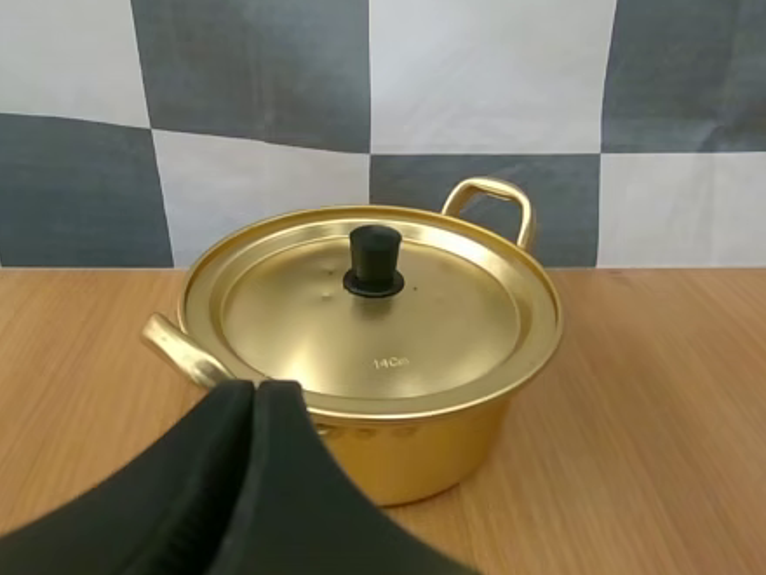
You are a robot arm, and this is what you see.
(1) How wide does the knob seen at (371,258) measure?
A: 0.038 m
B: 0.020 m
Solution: B
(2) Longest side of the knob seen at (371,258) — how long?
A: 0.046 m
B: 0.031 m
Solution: B
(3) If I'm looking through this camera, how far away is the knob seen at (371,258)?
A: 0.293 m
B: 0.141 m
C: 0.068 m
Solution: A
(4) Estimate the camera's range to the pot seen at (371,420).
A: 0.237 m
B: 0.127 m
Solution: A
